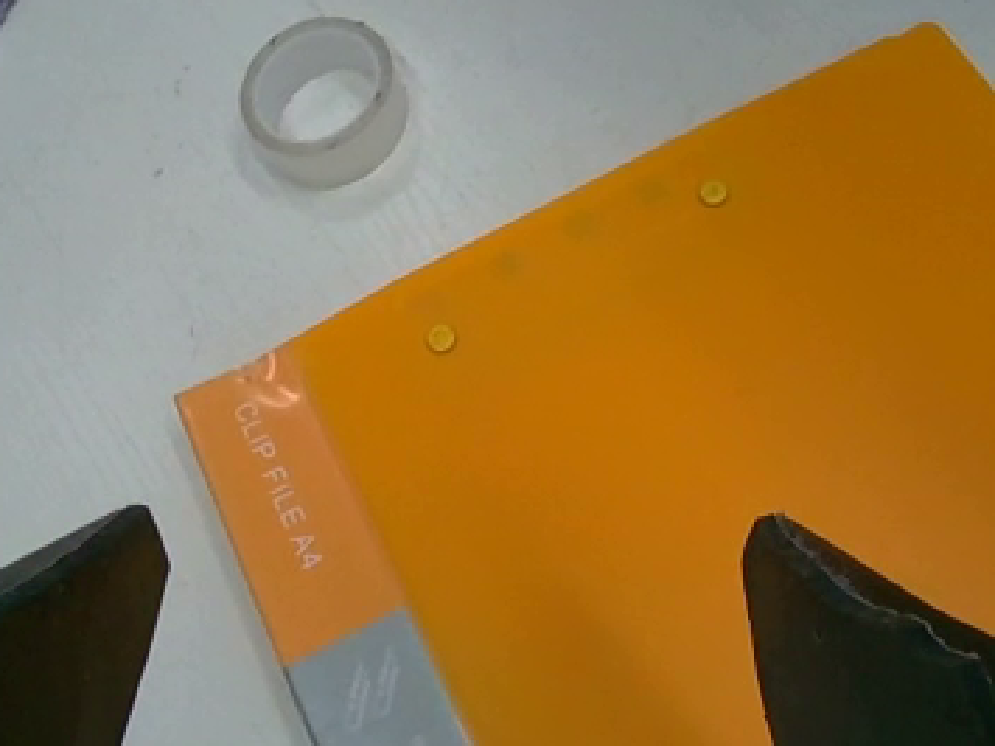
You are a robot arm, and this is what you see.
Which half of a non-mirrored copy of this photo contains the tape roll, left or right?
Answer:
left
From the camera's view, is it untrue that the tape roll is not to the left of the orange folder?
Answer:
yes
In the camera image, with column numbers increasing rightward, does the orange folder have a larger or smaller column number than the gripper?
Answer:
larger
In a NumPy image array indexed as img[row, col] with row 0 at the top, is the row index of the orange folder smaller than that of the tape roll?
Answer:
no
